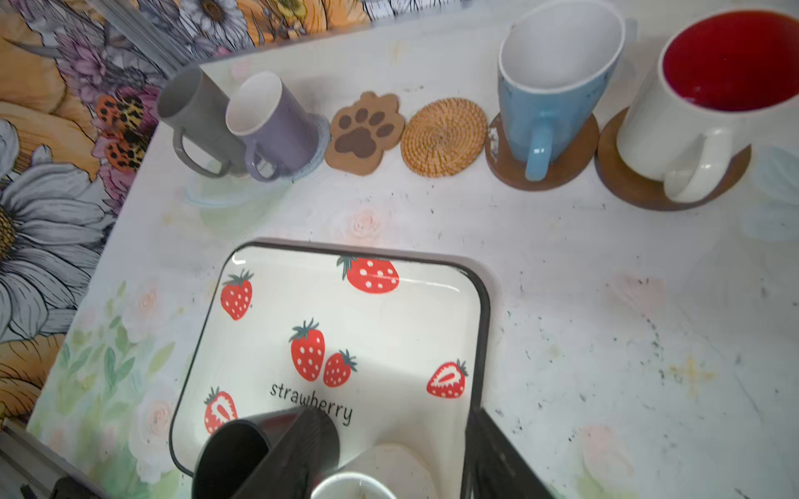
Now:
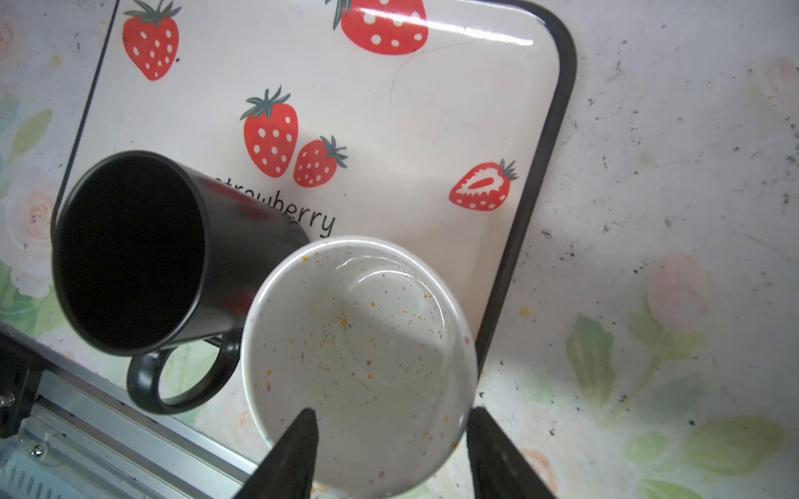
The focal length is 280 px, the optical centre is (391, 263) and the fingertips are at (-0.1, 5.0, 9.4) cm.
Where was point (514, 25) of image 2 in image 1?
[448, 276]
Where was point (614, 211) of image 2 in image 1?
[542, 391]
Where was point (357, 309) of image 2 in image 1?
[373, 492]
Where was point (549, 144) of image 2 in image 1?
[482, 353]
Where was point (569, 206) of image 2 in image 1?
[510, 389]
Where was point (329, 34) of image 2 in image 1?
[340, 282]
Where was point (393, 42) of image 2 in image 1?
[379, 285]
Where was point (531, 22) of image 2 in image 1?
[457, 274]
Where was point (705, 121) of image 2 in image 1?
[587, 321]
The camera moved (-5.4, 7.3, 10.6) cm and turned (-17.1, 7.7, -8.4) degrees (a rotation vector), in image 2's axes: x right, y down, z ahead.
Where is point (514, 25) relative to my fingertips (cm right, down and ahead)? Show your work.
Match in image 1: (448, 276)
Lens distortion: small, but non-square pixels can throw off triangulation
Estimated depth: about 17.9 cm
Right of the camera: about 7.9 cm
Down from the camera: about -14.3 cm
Offset = (right, down, depth) - fingertips = (7.9, -14.3, 17.9) - (-0.1, 5.0, 9.4) = (8.0, -19.3, 8.5) cm
Would closing now pinch that exact spot? no
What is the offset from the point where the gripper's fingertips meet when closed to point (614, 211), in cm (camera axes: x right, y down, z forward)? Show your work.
Match in image 1: (542, 391)
Lens distortion: small
Without the rotation = (542, 391) rotated by (17.1, -7.7, 8.4) degrees = (474, 311)
Parallax in x = 474 - 614 = -140 px
Pixels from centre = 474 - 391 = 83 px
Depth = (focal length * move right - pixels from centre * move ahead) / parallax = (280 * (-5.4) - 83 * 10.6) / (-140) = (-1512 - 879.8) / (-140) = -2391.8 / (-140) = 17.1 cm
Right of the camera: about 13.6 cm
Down from the camera: about -3.0 cm
Offset = (right, down, depth) - fingertips = (13.6, -3.0, 17.1) - (-0.1, 5.0, 9.4) = (13.7, -8.0, 7.7) cm
Would closing now pinch that exact spot? no
